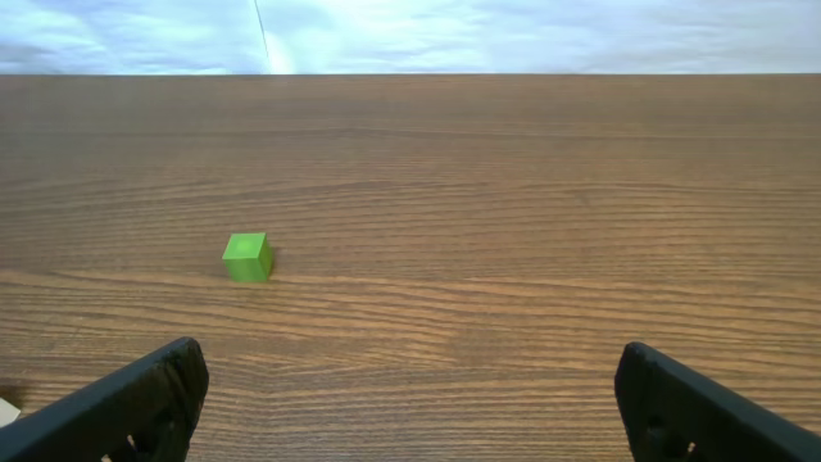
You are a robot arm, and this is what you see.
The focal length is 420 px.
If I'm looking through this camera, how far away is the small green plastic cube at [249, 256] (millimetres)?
roughly 309 millimetres
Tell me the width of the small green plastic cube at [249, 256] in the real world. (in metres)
roughly 0.035 metres
